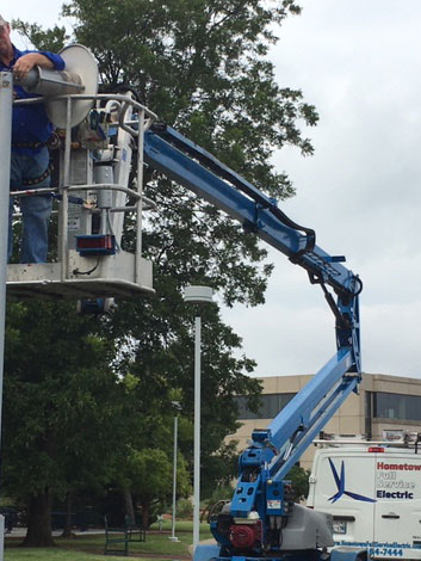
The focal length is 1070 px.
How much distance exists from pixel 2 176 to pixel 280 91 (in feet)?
96.0

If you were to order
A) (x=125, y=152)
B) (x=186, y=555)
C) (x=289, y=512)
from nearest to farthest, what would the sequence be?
(x=125, y=152), (x=289, y=512), (x=186, y=555)

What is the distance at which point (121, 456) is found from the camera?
3578 cm

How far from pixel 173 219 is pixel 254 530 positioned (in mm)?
20662

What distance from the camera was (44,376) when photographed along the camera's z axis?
3124cm

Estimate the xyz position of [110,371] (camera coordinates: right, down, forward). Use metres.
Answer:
(-2.96, 2.69, 31.45)

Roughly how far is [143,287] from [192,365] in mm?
25175

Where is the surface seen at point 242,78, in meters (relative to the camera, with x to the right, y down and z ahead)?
(1.05, -6.58, 35.04)

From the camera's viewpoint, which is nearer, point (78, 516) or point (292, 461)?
point (292, 461)

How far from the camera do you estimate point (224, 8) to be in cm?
3510

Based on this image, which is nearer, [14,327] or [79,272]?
[79,272]

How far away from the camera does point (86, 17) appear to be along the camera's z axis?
33.5 meters

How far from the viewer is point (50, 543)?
32.9 metres

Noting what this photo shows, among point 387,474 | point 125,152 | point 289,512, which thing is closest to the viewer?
point 125,152

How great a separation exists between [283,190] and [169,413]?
26.5 ft

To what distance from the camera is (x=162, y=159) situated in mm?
12003

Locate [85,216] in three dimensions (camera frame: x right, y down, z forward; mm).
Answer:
(-915, -466, 7814)

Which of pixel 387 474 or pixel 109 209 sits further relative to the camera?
pixel 387 474

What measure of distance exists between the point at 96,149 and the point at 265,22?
2856 centimetres

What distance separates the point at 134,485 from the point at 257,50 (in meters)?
22.8

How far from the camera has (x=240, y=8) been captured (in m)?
35.2

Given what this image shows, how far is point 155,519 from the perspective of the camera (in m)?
60.8

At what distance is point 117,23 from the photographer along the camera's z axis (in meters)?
33.4
